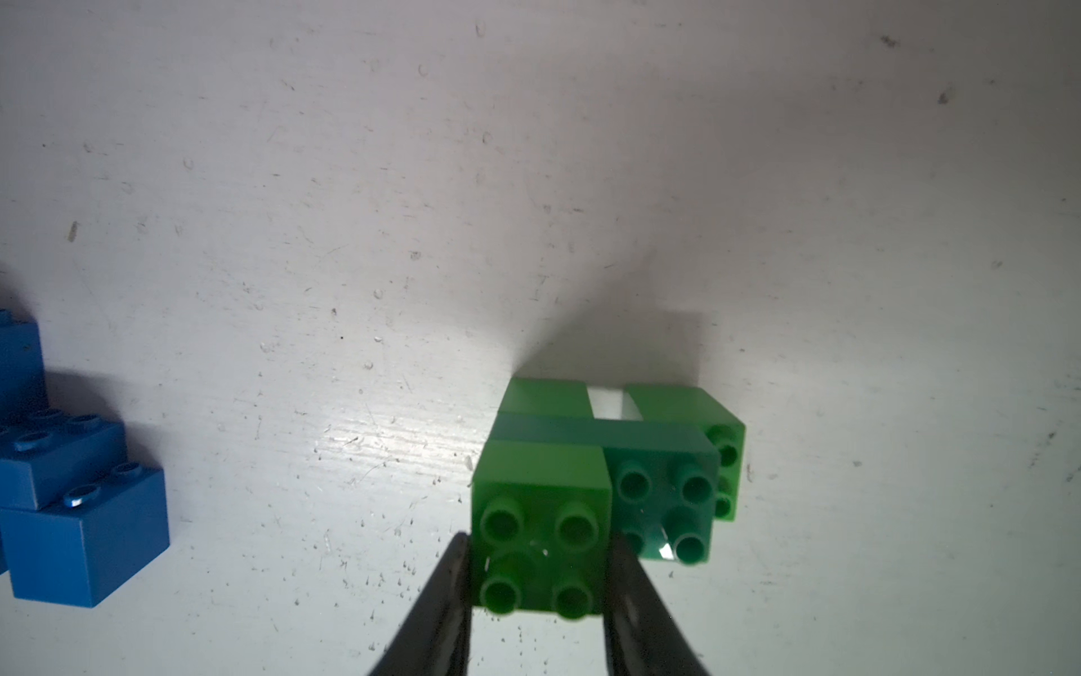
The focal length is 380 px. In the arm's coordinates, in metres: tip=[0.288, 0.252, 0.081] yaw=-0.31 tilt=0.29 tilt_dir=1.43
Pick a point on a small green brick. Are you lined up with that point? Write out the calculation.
Small green brick: at (546, 390)
Spot straight below the gripper: (540, 550)
Gap right in the image: about -0.001 m
Gap up in the image: about 0.020 m
Image right, in the arm's axes = (cos(yaw), sin(yaw)) = (cos(-0.31), sin(-0.31)) = (0.952, -0.305)
Image up, in the arm's axes = (-sin(yaw), cos(yaw)) = (0.305, 0.952)
Move = gap right * image right + gap up * image up = -0.001 * (0.952, -0.305) + 0.020 * (0.305, 0.952) = (0.005, 0.019) m
New position = tip + move = (0.288, 0.252) + (0.005, 0.019) = (0.293, 0.271) m
Length of the move = sqrt(0.005^2 + 0.019^2) = 0.01965 m
Lined up (within 0.02 m)? 0.01965 < 0.02, so yes
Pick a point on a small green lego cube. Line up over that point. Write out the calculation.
Small green lego cube: at (542, 487)
Spot straight below the gripper: (540, 550)
Gap right in the image: about 0.001 m
Gap up in the image: about 0.020 m
Image right, in the arm's axes = (cos(yaw), sin(yaw)) = (cos(-0.31), sin(-0.31)) = (0.952, -0.305)
Image up, in the arm's axes = (-sin(yaw), cos(yaw)) = (0.305, 0.952)
Move = gap right * image right + gap up * image up = 0.001 * (0.952, -0.305) + 0.020 * (0.305, 0.952) = (0.007, 0.019) m
New position = tip + move = (0.288, 0.252) + (0.007, 0.019) = (0.295, 0.271) m
Length of the move = sqrt(0.007^2 + 0.019^2) = 0.02025 m
Lined up before the move (within 0.02 m)? 0.02025 >= 0.02, so no
